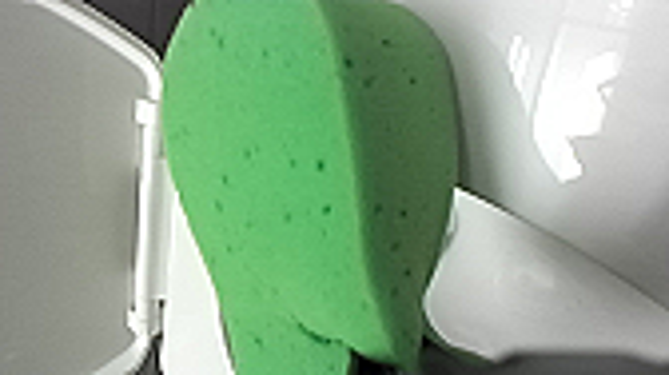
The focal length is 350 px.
Work out which of the spot at (x=69, y=341) and the spot at (x=137, y=17) is closer to the camera. Answer: the spot at (x=69, y=341)
Guess how far the spot at (x=69, y=141) is from the lens. No need to be exact. Spell it out. Answer: two hundred forty-nine millimetres
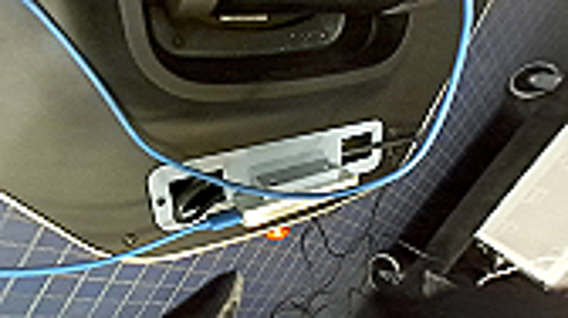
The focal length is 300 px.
Work out which of the spot at (x=383, y=65) and the spot at (x=49, y=170) is closer to the camera. Answer: the spot at (x=49, y=170)
Guess how far the spot at (x=89, y=150) is from the lens. No need to be exact. Spell it out. Answer: one hundred eighty-four millimetres
